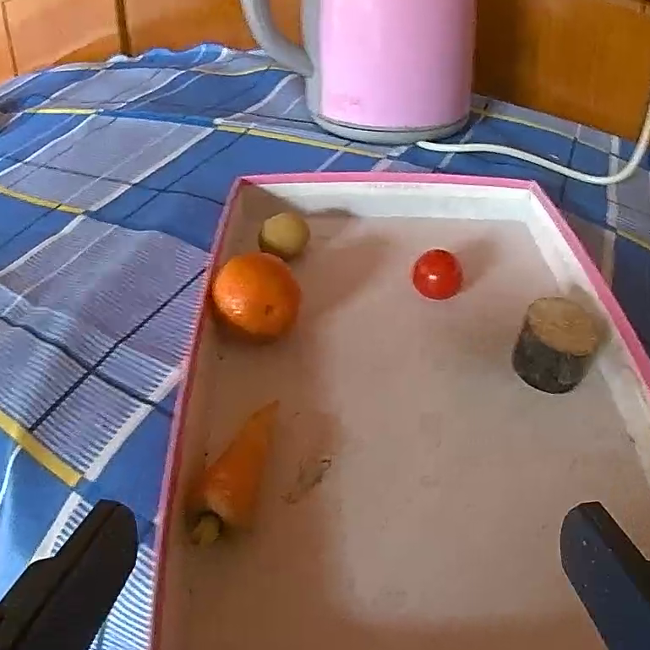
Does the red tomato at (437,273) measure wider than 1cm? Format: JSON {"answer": true}
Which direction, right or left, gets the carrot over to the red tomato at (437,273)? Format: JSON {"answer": "right"}
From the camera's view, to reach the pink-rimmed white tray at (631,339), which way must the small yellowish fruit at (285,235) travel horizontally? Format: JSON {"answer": "right"}
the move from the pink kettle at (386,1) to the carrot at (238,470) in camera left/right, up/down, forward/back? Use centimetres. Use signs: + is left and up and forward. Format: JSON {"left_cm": 6.6, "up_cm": -29.7, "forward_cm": -14.7}
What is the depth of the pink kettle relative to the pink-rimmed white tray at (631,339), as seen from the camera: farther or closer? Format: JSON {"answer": "farther"}
